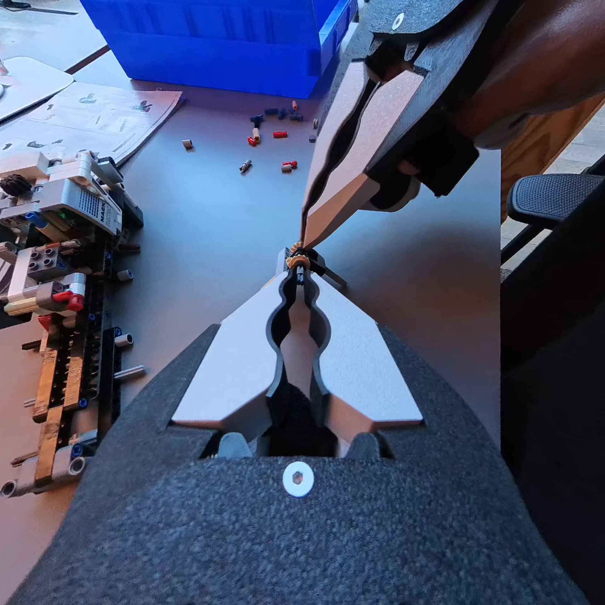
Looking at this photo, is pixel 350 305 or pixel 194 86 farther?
pixel 194 86

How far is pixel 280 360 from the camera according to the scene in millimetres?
81

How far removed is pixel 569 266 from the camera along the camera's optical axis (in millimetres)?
158

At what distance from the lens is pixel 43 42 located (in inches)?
16.99

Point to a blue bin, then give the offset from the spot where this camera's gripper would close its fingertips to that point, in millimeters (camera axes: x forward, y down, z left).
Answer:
[222,45], offset (137, -279, 91)

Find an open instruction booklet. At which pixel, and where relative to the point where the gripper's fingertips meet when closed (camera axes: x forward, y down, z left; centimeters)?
(91, 121), offset (15.4, -20.5, 25.5)

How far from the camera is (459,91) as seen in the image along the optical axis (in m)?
0.098

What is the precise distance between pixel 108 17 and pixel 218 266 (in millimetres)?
352

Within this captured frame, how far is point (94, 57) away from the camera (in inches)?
16.07

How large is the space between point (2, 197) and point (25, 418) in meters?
0.137

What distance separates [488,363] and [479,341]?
15 millimetres

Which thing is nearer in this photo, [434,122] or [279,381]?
[279,381]

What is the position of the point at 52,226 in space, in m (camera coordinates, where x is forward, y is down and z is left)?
(0.158, -0.047, 0.156)

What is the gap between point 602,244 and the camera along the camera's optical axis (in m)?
0.142

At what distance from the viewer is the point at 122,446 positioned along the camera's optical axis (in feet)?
0.192

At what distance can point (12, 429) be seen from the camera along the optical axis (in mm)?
154

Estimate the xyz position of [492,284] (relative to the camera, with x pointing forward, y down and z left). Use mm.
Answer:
(189, -13, -142)

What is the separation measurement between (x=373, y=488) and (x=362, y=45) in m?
0.195

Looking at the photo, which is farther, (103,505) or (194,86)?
(194,86)
